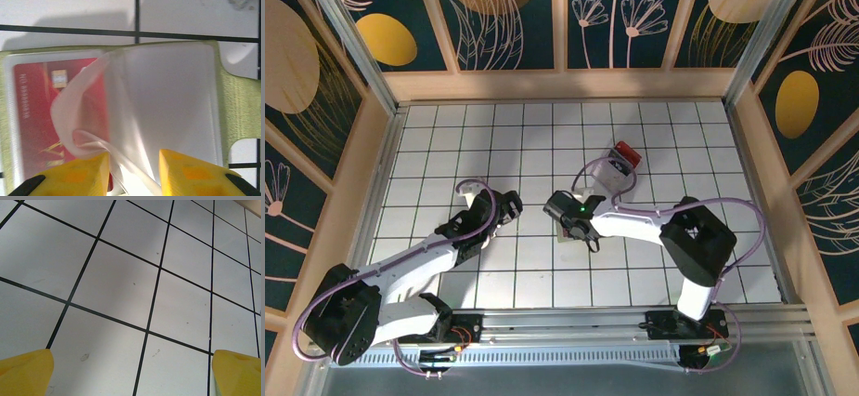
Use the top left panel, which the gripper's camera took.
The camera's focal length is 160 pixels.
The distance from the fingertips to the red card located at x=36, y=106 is 7.1 centimetres.
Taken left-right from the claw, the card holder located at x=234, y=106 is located 7.9 centimetres right.
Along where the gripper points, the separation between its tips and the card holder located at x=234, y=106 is 4.2 centimetres.
